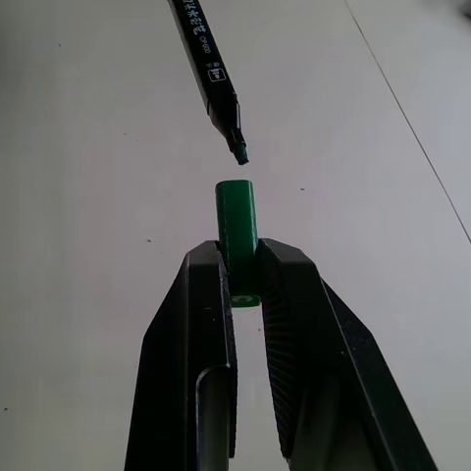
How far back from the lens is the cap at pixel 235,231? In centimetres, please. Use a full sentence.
The depth of the cap at pixel 235,231 is 9.8 centimetres.

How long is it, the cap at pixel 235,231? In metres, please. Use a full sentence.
Measured end to end, the cap at pixel 235,231 is approximately 0.033 metres.

